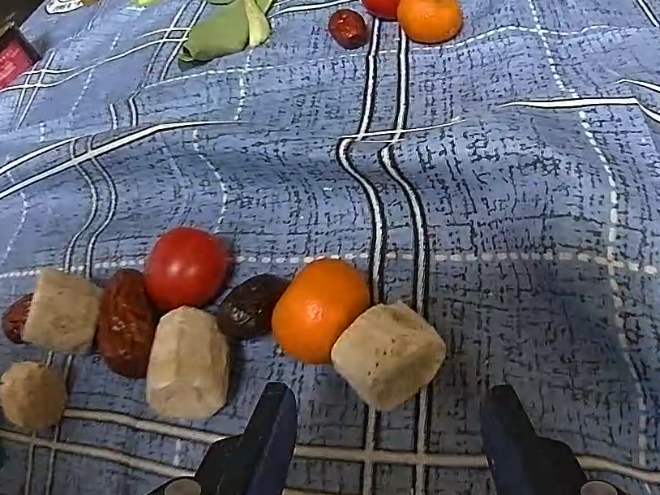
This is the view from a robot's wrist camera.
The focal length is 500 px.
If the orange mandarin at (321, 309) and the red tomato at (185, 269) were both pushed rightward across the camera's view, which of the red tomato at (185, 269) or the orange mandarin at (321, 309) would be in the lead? the orange mandarin
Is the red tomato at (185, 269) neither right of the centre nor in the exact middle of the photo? yes
